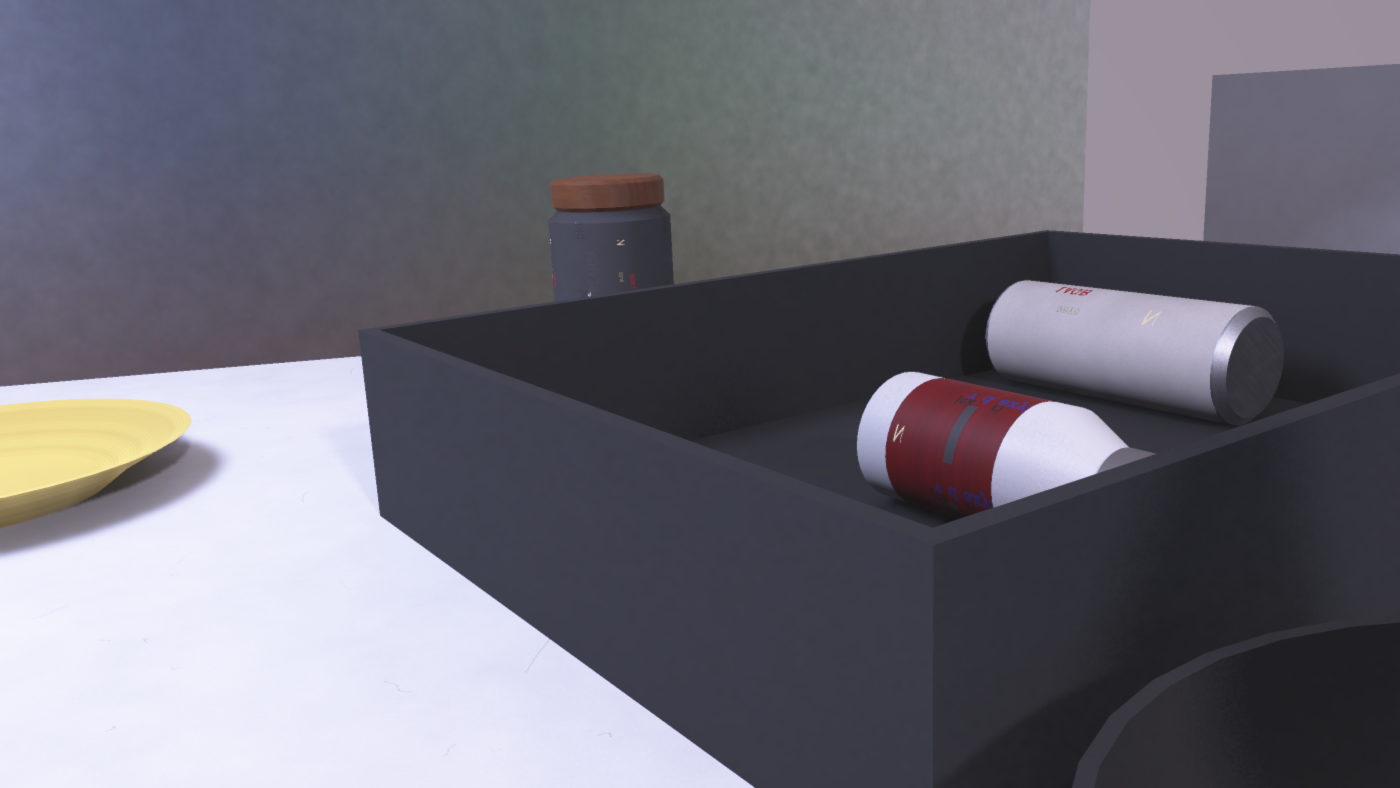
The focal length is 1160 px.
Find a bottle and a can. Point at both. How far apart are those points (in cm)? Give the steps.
Bottle: pixel (977, 444), depth ~ 38.3 cm
Can: pixel (1138, 349), depth ~ 52.7 cm
Difference across the image ~ 11.3 cm
Depth difference = 52.7 - 38.3 = 14.4 cm
Straight-line distance = sqrt(difference across the image**2 + depth difference**2) = sqrt(11.3**2 + 14.4**2) = 18.3 cm
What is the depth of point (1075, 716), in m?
0.236
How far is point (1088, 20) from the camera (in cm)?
499.9
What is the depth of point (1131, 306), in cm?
54.0
